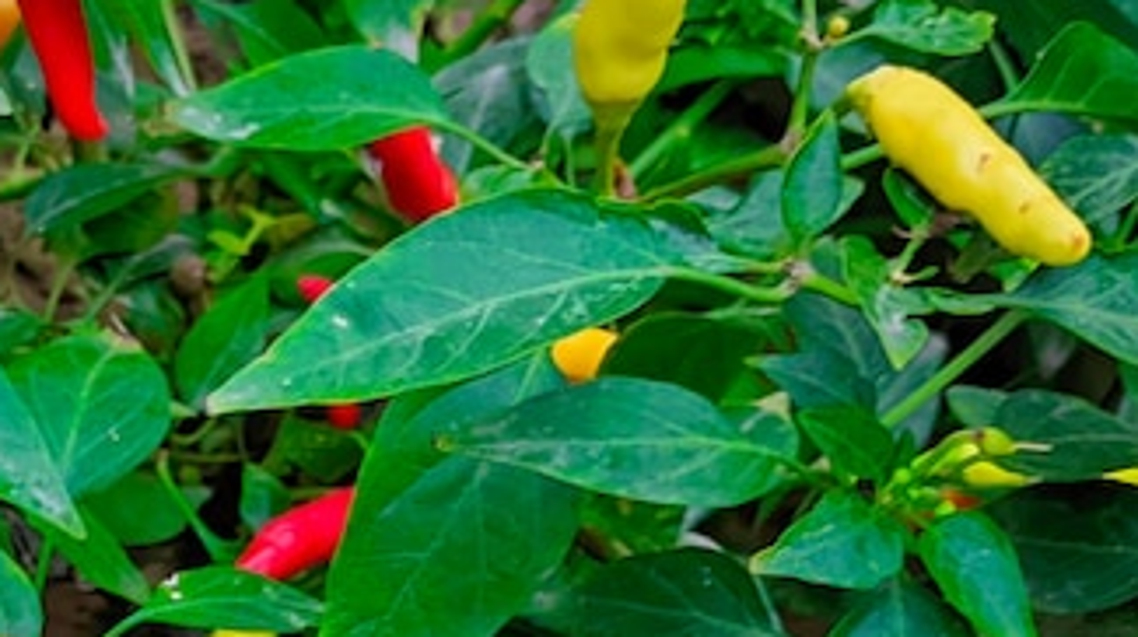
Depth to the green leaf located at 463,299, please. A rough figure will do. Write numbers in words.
Fifty-two centimetres
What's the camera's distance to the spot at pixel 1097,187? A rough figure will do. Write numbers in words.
Fifty-seven centimetres
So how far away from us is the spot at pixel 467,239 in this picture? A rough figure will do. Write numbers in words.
Fifty-two centimetres
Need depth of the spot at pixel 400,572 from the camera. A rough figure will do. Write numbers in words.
Fifty-seven centimetres
